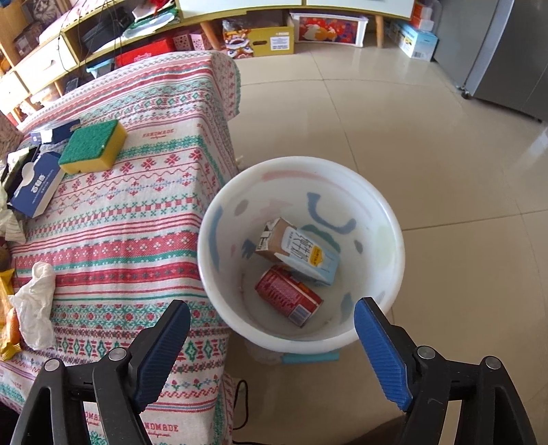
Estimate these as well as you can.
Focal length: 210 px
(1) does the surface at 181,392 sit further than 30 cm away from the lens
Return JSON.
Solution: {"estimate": false}
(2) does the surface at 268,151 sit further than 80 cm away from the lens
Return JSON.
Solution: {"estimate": false}
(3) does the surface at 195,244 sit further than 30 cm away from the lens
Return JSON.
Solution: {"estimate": false}
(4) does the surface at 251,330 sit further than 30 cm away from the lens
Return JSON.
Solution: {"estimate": false}
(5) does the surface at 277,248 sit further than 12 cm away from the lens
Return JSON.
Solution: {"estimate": true}
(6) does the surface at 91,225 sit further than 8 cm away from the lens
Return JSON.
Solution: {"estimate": true}
